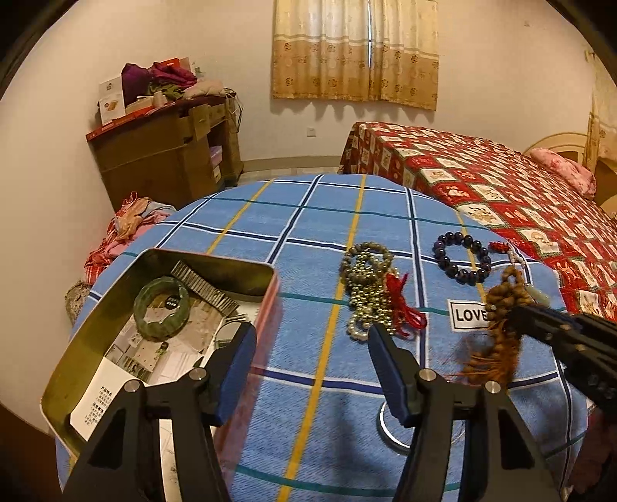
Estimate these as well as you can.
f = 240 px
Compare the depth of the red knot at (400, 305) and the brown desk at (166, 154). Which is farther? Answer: Of the two, the red knot at (400, 305) and the brown desk at (166, 154), the farther is the brown desk.
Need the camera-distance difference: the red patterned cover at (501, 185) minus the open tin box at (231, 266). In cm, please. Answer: Seen from the camera, the red patterned cover at (501, 185) lies further off than the open tin box at (231, 266) by about 27.3 cm.
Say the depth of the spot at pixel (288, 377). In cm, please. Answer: The spot at pixel (288, 377) sits 16.0 cm from the camera.
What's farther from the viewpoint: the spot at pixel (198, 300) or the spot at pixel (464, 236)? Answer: Of the spot at pixel (198, 300) and the spot at pixel (464, 236), the camera is farther from the spot at pixel (464, 236).
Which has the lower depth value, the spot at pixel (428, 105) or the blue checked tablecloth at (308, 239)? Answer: Between the spot at pixel (428, 105) and the blue checked tablecloth at (308, 239), the one more in the foreground is the blue checked tablecloth at (308, 239).
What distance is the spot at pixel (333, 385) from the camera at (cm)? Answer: The range from the camera to the spot at pixel (333, 385) is 15.5 cm.
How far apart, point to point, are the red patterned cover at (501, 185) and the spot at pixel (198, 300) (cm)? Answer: The estimated distance from the spot at pixel (198, 300) to the red patterned cover at (501, 185) is 72.4 cm.
